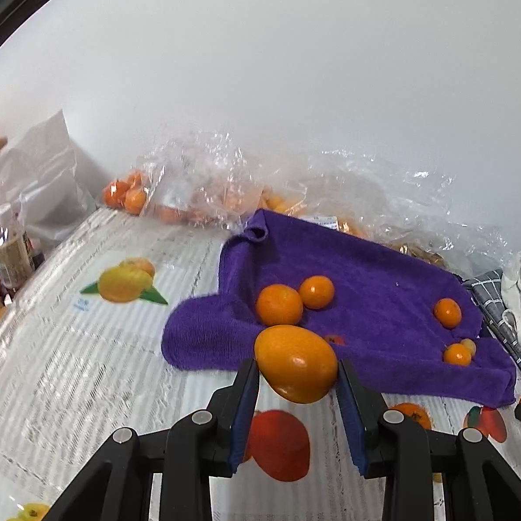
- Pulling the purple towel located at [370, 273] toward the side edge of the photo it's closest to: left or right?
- right
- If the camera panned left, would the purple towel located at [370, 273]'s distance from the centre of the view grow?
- yes
